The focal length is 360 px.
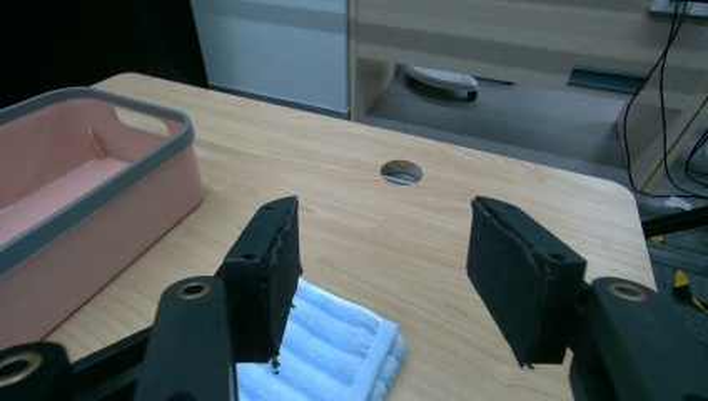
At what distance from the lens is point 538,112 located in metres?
1.77

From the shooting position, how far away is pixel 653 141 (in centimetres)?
123.0

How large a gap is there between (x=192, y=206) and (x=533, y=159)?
1.43 metres

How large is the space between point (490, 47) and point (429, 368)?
49.71 inches

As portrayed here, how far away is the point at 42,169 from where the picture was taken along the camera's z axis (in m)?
0.39

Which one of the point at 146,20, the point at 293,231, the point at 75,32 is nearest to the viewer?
the point at 293,231

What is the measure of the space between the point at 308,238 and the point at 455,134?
1.39m

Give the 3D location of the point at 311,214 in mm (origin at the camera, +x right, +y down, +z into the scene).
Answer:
(-43, 15, 370)

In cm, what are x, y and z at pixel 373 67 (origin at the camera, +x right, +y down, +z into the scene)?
(9.1, -60.6, 166.0)

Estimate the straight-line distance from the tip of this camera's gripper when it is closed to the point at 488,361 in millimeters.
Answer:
200

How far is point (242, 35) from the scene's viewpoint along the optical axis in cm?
150.9

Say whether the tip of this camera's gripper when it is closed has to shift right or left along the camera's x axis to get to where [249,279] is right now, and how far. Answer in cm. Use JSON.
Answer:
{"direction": "left", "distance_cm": 2.9}

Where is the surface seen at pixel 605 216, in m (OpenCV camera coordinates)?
(0.259, 0.017, 0.371)

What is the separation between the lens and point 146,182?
30.0 cm

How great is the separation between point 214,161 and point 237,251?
1.310 ft

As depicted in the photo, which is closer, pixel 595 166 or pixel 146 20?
pixel 146 20

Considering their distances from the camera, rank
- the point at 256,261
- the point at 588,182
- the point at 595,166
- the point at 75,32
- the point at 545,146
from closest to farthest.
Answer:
the point at 256,261 → the point at 588,182 → the point at 75,32 → the point at 595,166 → the point at 545,146

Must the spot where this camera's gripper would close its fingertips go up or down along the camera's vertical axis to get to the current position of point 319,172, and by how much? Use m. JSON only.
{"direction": "up", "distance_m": 0.038}

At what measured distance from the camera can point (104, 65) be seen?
1.24 meters

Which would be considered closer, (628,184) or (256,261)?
(256,261)

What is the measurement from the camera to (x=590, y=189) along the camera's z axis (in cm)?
40.3

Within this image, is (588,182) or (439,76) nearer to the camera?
(588,182)

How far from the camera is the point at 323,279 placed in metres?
0.31

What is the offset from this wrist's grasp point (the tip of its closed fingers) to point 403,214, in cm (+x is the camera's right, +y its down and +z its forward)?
(4.2, 0.8, 25.8)

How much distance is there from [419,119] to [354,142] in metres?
1.31

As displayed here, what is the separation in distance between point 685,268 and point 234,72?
1.79 meters

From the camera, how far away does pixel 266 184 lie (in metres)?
0.41
